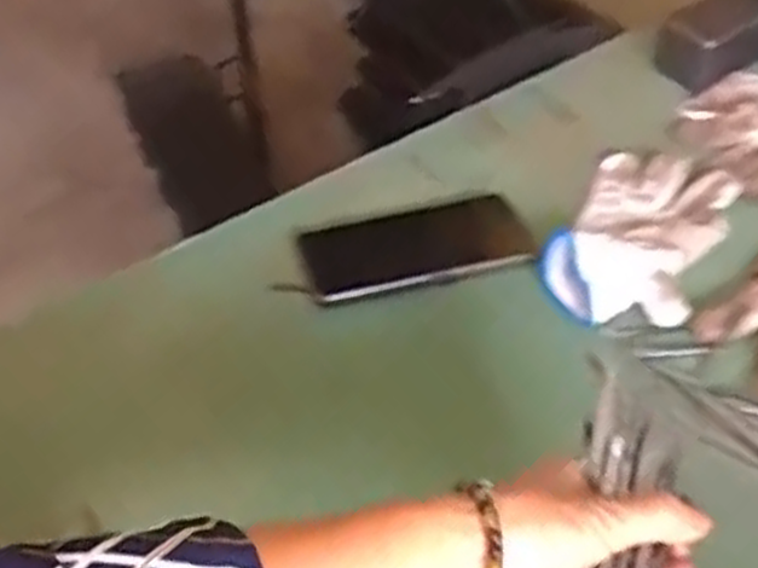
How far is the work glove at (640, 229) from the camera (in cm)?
68.0
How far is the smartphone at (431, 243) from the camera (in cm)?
68.6
